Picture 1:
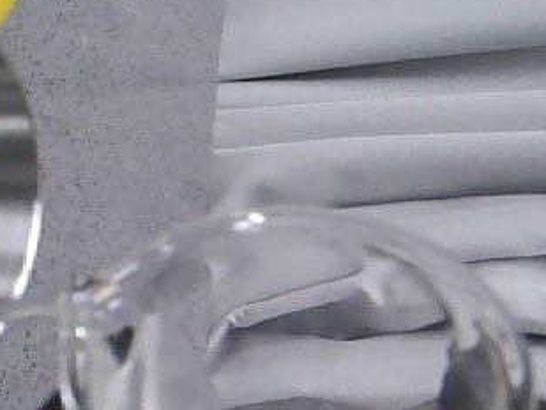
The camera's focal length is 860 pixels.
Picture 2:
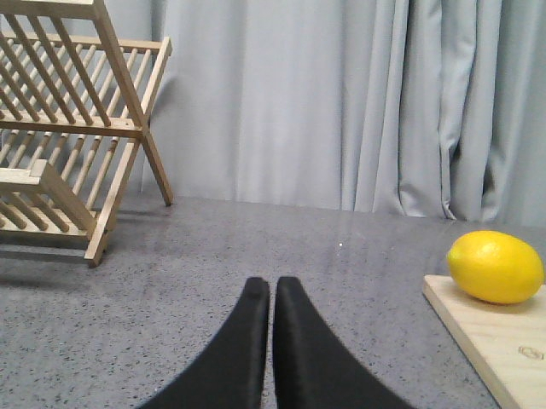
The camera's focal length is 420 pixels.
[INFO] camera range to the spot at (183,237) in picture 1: 0.105 meters
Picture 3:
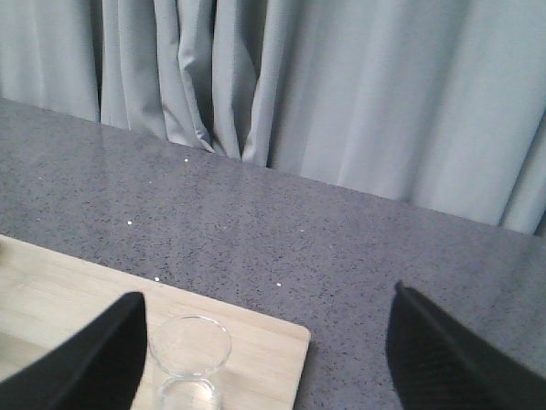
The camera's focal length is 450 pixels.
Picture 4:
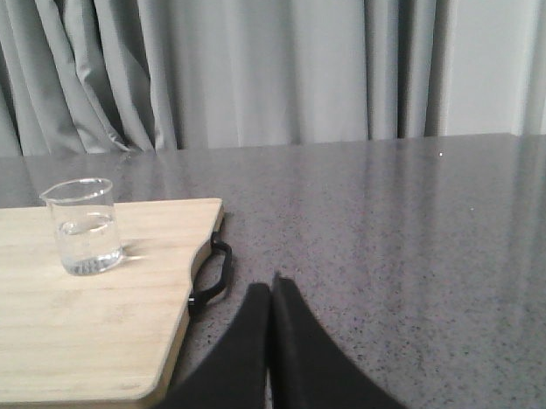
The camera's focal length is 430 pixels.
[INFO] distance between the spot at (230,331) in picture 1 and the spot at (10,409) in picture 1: 0.326 meters
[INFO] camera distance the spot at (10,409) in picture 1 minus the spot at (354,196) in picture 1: -0.209 meters
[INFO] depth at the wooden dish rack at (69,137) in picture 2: 0.597 meters
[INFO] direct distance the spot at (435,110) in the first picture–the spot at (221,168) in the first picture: 0.162 meters
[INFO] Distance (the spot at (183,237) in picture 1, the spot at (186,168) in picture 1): 0.499 meters
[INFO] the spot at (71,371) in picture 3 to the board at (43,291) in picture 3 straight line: 0.341 meters
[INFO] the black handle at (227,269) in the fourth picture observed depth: 0.333 meters
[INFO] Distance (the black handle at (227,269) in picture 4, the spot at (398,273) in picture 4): 0.132 meters
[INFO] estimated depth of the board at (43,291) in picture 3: 0.377 meters
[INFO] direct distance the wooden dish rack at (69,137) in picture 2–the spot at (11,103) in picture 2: 0.091 meters
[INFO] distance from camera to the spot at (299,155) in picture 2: 0.764 meters
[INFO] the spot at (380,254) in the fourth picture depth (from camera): 0.361 meters
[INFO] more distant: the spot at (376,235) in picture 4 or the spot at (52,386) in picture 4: The spot at (376,235) in picture 4
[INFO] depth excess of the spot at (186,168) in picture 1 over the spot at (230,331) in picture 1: 0.485 meters
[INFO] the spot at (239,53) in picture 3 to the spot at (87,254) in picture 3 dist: 0.331 meters
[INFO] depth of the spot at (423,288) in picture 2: 0.443 meters
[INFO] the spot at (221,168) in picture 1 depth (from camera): 0.640 meters
